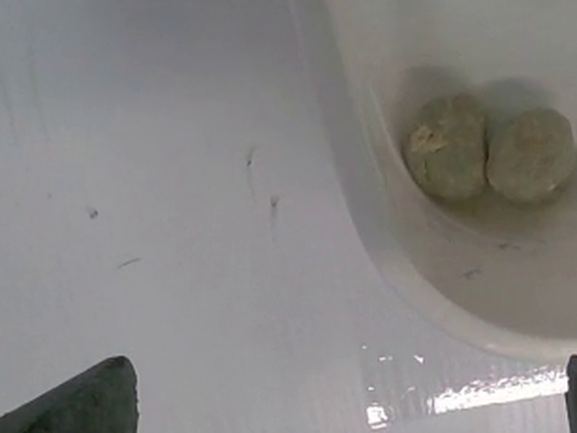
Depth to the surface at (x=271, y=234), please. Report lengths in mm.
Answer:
Depth: 271mm.
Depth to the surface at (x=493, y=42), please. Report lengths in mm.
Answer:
Depth: 250mm.
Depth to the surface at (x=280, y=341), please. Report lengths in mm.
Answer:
Depth: 278mm.
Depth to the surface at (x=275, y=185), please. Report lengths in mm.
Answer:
Depth: 268mm.
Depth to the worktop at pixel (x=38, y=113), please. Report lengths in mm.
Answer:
Depth: 270mm.
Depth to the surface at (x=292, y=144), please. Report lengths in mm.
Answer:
Depth: 264mm.
